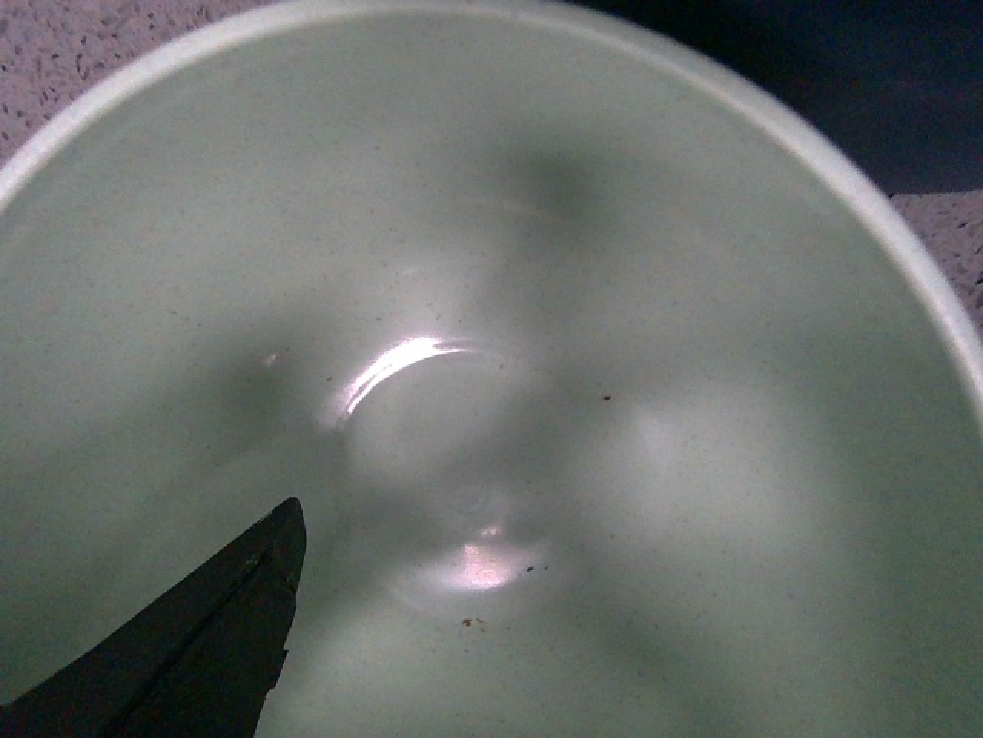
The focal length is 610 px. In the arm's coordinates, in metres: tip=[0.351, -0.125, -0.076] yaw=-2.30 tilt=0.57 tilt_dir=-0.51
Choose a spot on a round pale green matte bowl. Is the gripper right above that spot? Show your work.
Round pale green matte bowl: at (615, 386)
Going straight down, the gripper lands at: (545, 493)
Offset right in the picture ≈ 0.013 m
Offset up in the picture ≈ 0.021 m
Picture right, in the arm's axes = (cos(yaw), sin(yaw)) = (cos(-2.30), sin(-2.30)) = (-0.666, -0.746)
Picture up, in the arm's axes = (-sin(yaw), cos(yaw)) = (0.746, -0.666)
Move = offset right * picture right + offset up * picture up = 0.013 * (-0.666, -0.746) + 0.021 * (0.746, -0.666) = (0.007, -0.024) m
Goal = tip + move = (0.351, -0.125) + (0.007, -0.024) = (0.358, -0.149) m
Length of the move = sqrt(0.007^2 + (-0.024)^2) = 0.025 m
Lined up (within 0.02 m)? 0.025 >= 0.02, so no
